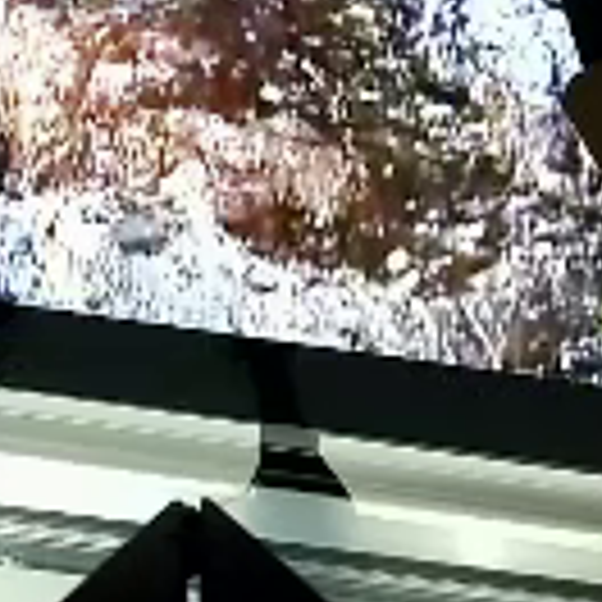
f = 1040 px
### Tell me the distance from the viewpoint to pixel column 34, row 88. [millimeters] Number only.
446

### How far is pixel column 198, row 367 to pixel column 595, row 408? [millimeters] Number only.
183

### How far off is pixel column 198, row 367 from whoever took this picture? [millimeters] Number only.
480

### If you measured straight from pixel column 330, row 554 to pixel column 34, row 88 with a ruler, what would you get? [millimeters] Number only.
253

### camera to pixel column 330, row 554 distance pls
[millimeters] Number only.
496

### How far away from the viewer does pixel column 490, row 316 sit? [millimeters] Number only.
483

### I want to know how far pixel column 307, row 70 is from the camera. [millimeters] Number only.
457

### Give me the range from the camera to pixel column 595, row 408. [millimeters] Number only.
499

